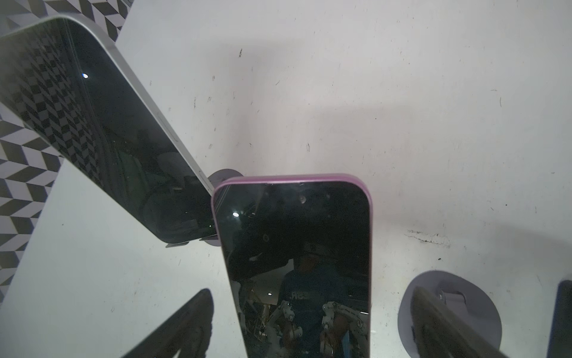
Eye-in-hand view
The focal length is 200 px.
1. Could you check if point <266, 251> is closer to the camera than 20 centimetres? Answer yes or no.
Yes.
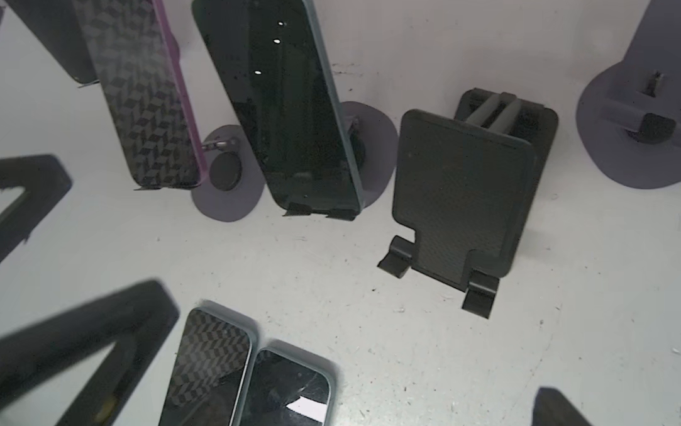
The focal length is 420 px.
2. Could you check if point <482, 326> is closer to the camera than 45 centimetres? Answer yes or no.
Yes.
